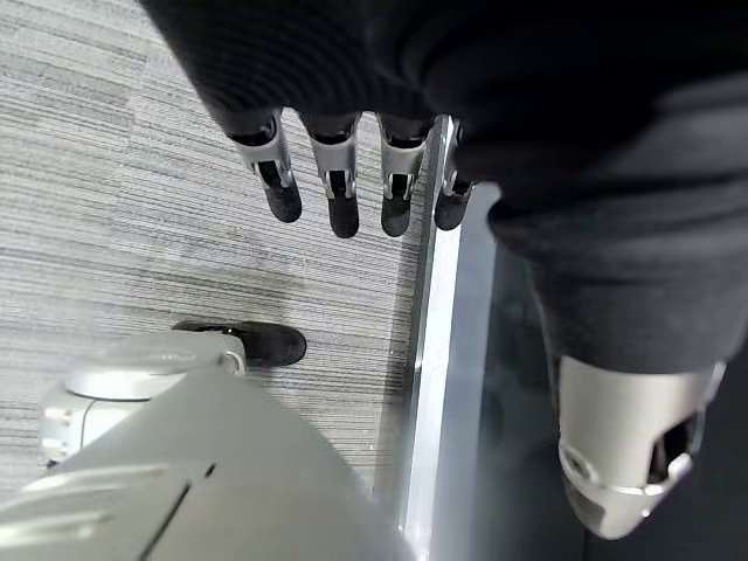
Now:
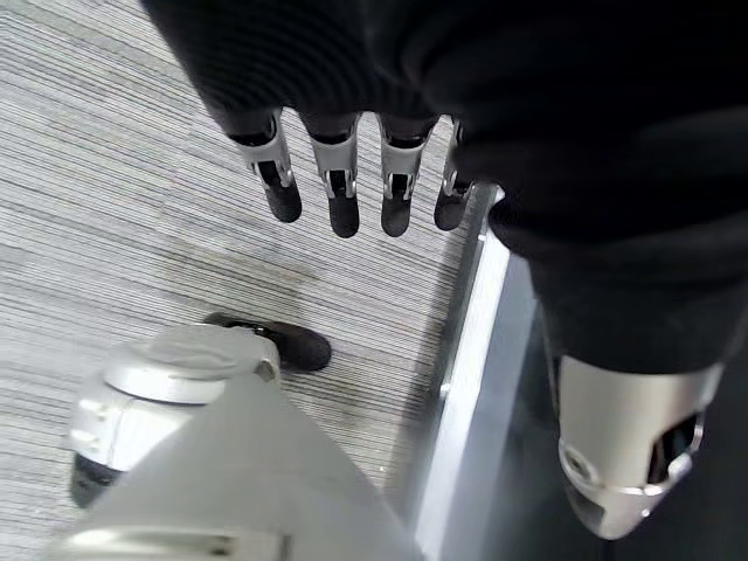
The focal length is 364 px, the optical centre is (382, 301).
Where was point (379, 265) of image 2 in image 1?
[340, 253]
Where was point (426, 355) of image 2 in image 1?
[399, 333]
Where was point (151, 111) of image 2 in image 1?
[85, 129]
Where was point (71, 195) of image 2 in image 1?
[18, 225]
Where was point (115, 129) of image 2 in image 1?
[51, 152]
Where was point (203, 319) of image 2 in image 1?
[170, 329]
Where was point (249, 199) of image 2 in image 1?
[198, 203]
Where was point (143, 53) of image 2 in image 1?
[68, 71]
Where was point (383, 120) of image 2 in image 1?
on the gripper
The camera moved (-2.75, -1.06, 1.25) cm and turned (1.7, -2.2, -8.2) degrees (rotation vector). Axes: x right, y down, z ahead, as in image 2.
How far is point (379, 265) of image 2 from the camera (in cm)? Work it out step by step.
In image 1: (340, 253)
Lens distortion: small
Corrected for the turn = (340, 253) rotated by (-1.7, 2.2, 8.2) degrees = (361, 260)
Parallax in x = 361 - 379 = -18 px
Pixels from centre = 361 - 382 = -21 px
Depth = (focal length * move right - pixels from centre * move ahead) / parallax = (364 * (-2.75) - (-21) * 1.25) / (-18) = (-1001 - (-26.25)) / (-18) = -974.75 / (-18) = 54.2 cm
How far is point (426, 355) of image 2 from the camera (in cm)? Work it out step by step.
In image 1: (399, 333)
Lens distortion: small
Corrected for the turn = (399, 333) rotated by (-1.7, 2.2, 8.2) degrees = (408, 347)
Parallax in x = 408 - 426 = -18 px
Pixels from centre = 408 - 382 = 26 px
Depth = (focal length * move right - pixels from centre * move ahead) / parallax = (364 * (-2.75) - 26 * 1.25) / (-18) = (-1001 - 32.5) / (-18) = -1033.5 / (-18) = 57.4 cm
